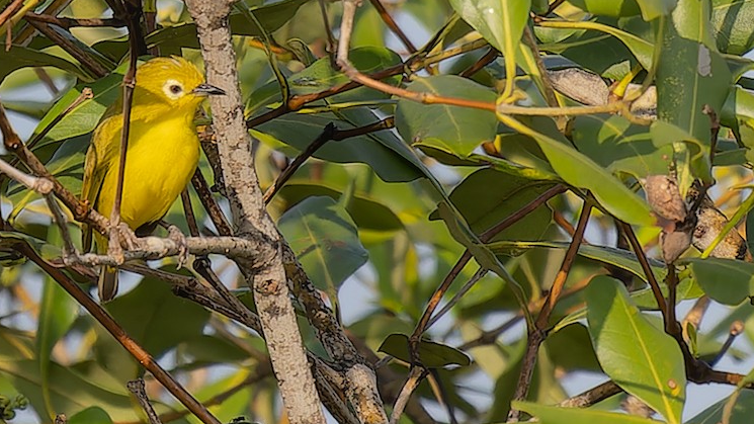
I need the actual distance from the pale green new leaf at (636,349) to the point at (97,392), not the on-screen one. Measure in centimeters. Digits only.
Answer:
39.1
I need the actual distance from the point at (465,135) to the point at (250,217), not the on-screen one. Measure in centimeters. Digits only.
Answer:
10.9
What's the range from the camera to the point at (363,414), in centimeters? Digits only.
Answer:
87.7
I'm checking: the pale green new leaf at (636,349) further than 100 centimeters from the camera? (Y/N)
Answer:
N.
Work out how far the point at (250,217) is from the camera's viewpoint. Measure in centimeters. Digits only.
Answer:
81.5
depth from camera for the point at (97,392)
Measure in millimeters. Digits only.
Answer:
1046
